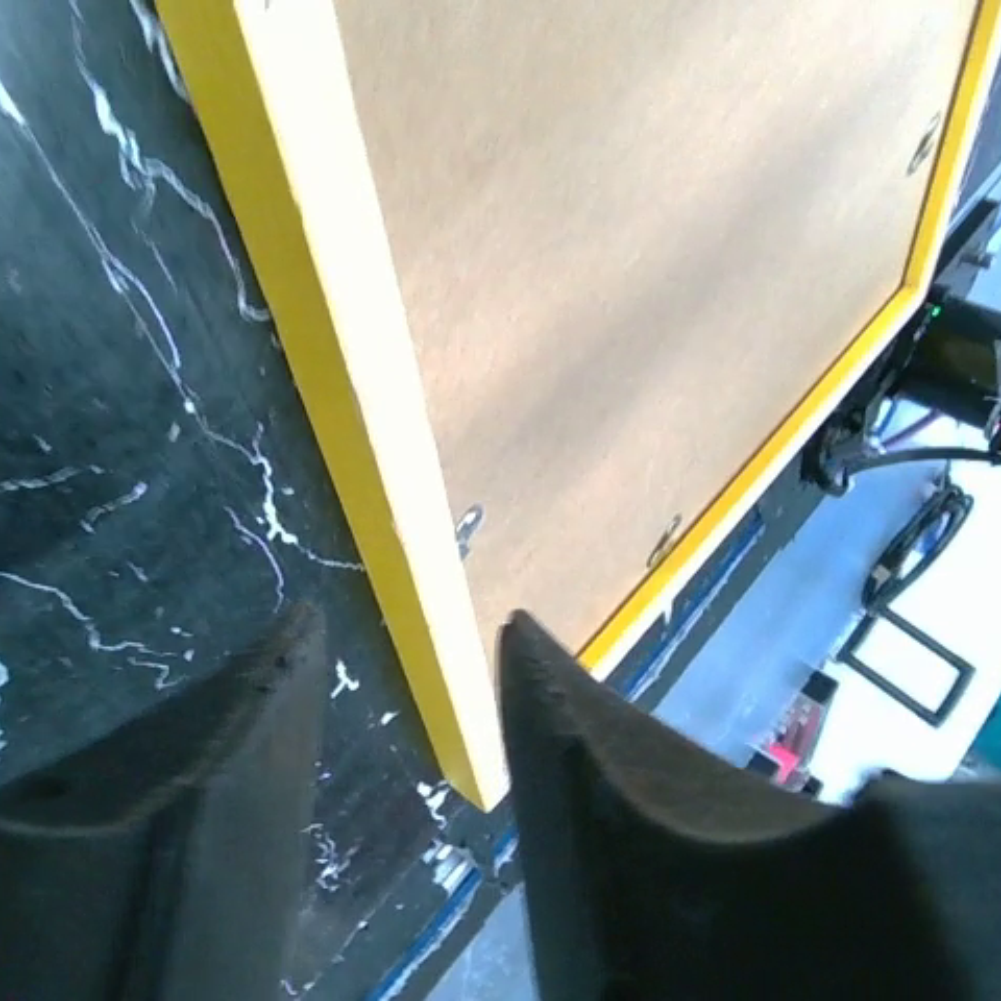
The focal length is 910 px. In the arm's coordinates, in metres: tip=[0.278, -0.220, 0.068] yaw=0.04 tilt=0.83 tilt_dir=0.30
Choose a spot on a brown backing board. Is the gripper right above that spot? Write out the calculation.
Brown backing board: at (641, 155)
Going straight down, the gripper lands at: (213, 483)
Offset right in the image ≈ 0.123 m
Offset up in the image ≈ 0.038 m
Image right, in the arm's axes = (cos(yaw), sin(yaw)) = (cos(0.04), sin(0.04)) = (0.999, 0.040)
Image up, in the arm's axes = (-sin(yaw), cos(yaw)) = (-0.040, 0.999)
Move = offset right × image right + offset up × image up = 0.123 × (0.999, 0.040) + 0.038 × (-0.040, 0.999) = (0.121, 0.043) m
New position = tip + move = (0.278, -0.220) + (0.121, 0.043) = (0.399, -0.177) m
Distance to move = √(0.121² + 0.043²) = 0.128 m
Lined up (within 0.02 m)? 0.128 ≥ 0.02, so no
